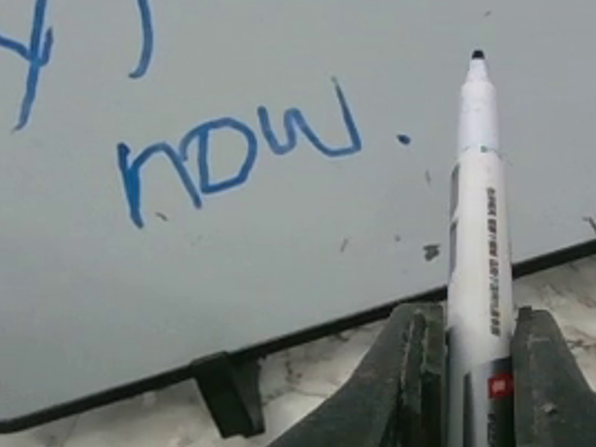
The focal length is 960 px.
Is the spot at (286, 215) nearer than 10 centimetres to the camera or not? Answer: No
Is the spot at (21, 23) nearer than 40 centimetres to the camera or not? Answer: Yes
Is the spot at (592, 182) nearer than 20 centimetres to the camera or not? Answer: No
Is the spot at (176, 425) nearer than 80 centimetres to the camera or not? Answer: Yes
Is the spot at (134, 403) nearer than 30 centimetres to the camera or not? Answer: No
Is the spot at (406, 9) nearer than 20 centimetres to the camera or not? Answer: No
